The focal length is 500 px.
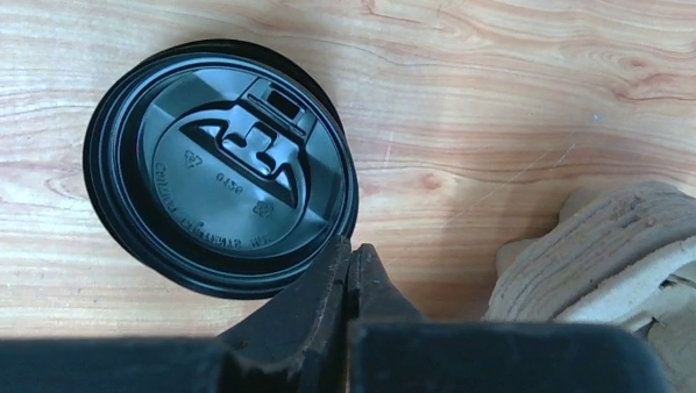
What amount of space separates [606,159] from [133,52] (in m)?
0.215

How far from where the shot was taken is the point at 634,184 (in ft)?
0.632

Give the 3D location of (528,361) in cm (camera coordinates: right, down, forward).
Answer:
(1.2, 1.1, 3.3)

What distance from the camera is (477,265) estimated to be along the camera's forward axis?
25.4cm

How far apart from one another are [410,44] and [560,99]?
0.247ft

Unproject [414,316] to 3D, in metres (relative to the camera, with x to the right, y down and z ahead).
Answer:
(0.012, 0.021, 0.087)

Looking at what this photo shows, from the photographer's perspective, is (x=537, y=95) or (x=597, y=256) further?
(x=537, y=95)

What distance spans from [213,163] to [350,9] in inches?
3.10

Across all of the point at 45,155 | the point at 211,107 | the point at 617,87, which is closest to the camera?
the point at 211,107

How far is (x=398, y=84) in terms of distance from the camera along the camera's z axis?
8.16 inches

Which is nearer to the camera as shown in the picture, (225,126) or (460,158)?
(225,126)

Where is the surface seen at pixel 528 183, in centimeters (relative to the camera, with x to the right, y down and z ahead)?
(8.7, -0.7, 23.7)

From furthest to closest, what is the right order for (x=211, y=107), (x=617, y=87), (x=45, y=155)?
1. (x=617, y=87)
2. (x=45, y=155)
3. (x=211, y=107)

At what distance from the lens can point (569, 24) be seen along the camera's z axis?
206mm

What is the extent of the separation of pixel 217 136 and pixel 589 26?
0.161 meters

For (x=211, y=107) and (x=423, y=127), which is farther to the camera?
(x=423, y=127)

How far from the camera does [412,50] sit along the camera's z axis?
202 millimetres

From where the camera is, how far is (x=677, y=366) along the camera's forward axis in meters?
0.211

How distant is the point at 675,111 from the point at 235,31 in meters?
0.205

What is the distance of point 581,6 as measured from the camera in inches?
7.99

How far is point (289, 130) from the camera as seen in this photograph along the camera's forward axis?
0.570 ft

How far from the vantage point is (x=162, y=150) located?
0.573 feet

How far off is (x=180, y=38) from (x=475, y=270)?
0.570 ft
